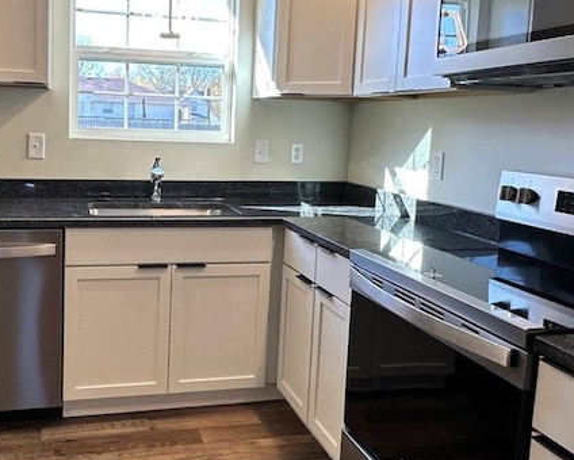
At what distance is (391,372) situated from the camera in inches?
69.7

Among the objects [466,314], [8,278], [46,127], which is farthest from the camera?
[46,127]

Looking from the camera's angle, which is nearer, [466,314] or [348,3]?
[466,314]

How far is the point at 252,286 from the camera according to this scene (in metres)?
2.62

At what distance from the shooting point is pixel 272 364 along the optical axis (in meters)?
2.72

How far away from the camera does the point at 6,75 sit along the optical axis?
7.82ft

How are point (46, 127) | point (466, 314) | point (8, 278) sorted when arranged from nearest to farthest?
point (466, 314) < point (8, 278) < point (46, 127)

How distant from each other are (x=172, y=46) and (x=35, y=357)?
64.5 inches

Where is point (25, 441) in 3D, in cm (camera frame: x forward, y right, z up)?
(232, -103, -83)

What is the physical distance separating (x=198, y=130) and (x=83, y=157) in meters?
0.61

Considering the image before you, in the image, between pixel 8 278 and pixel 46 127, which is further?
pixel 46 127

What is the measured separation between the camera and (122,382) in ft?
8.24

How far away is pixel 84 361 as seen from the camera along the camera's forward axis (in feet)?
8.01

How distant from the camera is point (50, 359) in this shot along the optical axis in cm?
238

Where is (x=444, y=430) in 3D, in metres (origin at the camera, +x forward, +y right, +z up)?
(1.57, 0.39, -0.50)

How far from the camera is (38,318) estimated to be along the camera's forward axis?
2.33 meters

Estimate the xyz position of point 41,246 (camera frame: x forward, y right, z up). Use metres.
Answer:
(2.26, -0.96, -0.07)

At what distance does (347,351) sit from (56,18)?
6.68 ft

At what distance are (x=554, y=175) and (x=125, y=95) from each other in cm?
199

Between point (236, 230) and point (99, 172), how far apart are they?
84 cm

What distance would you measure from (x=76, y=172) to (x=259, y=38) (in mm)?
1130

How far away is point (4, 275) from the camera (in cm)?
225

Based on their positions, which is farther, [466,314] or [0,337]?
[0,337]
